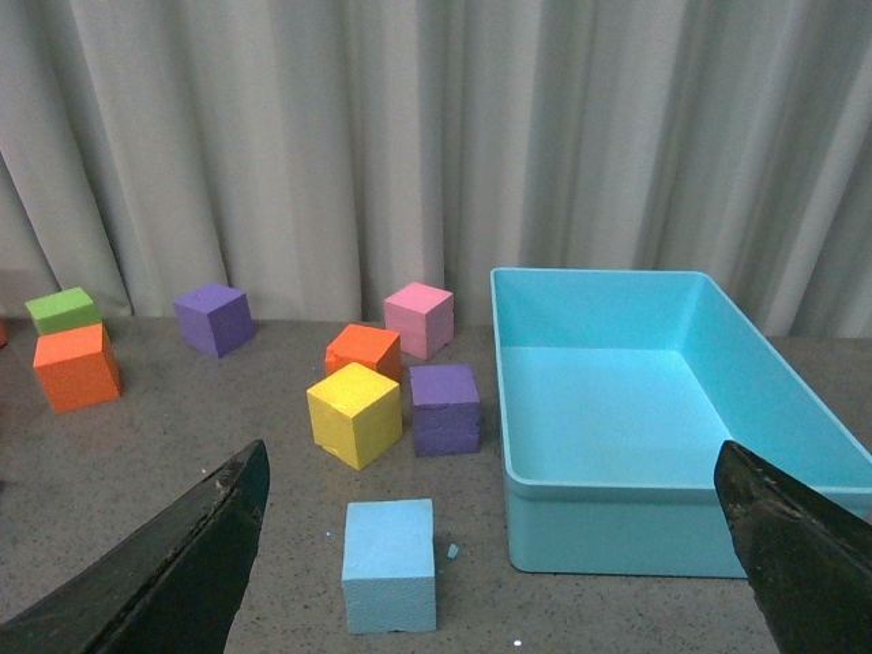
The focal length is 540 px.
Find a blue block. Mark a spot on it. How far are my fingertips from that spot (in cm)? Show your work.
Where the fingertips would meet: at (479, 455), depth ~ 10.0 cm
Blue block: at (388, 568), depth ~ 33.2 cm
Forward = object depth - fingertip depth = 33.2 - 10.0 = 23.2 cm
Right of the fingertips ~ -3.7 cm
Down from the fingertips ~ 12.2 cm
Distance = sqrt(forward**2 + right**2 + down**2) = sqrt(23.2**2 + (-3.7)**2 + 12.2**2) = 26.5 cm
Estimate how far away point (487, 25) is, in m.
0.571
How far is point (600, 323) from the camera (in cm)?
63.8
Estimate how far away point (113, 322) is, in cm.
70.9
